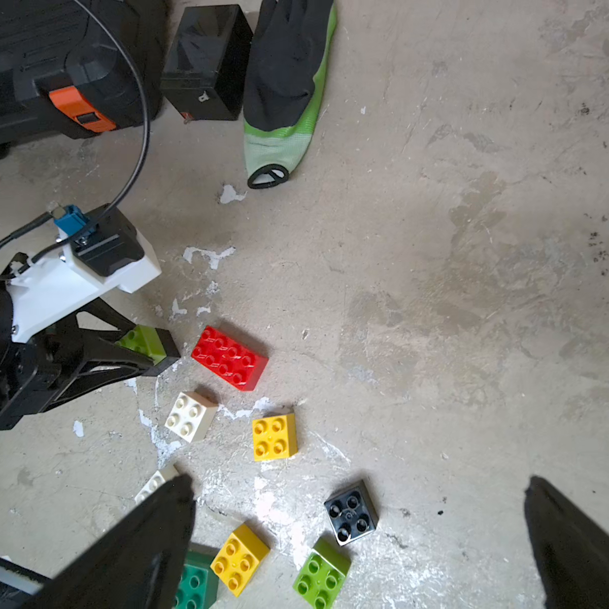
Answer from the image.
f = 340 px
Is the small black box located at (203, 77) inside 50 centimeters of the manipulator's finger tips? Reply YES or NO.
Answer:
YES
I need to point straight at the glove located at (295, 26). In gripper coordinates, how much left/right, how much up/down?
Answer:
left: 6.5 centimeters, then up: 17.2 centimeters
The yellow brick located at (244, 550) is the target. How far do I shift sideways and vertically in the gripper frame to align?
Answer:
left: 8.8 centimeters, then down: 20.3 centimeters
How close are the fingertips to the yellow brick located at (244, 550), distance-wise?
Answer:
24.3 centimeters
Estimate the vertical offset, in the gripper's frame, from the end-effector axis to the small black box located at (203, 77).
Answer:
up: 12.3 centimeters
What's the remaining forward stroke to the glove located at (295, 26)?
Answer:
39.5 centimeters
